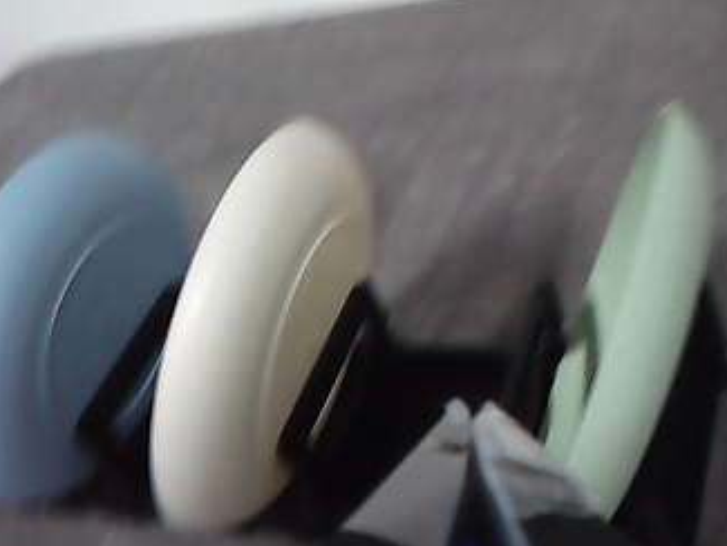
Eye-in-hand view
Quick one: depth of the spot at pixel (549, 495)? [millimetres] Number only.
105

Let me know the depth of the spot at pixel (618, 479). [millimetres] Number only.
301

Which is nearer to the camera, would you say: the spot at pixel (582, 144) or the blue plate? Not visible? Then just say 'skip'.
blue plate

